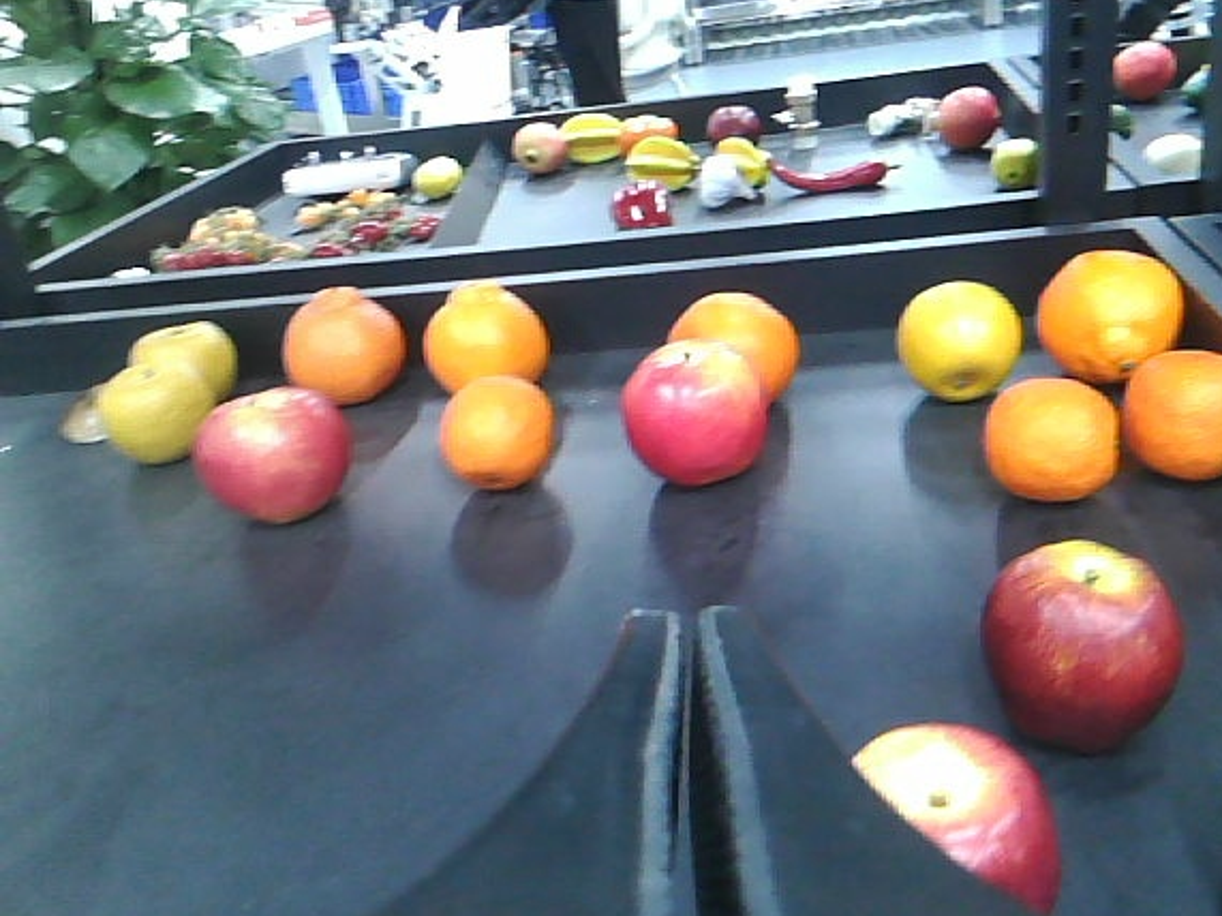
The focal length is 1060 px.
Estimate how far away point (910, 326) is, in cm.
74.7
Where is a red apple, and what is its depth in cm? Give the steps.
Pixel: (1081, 630)
Edge pixels: (1045, 547), (1125, 741)
Size in the image = sqrt((1125 - 1045)**2 + (741 - 547)**2) = 210 px
Physical size ~ 8.2 cm
Depth = focal length * physical size / size in the image = 1060 * 8.2 / 210 = 41.4 cm
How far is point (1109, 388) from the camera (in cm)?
74.4
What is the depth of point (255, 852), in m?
0.46
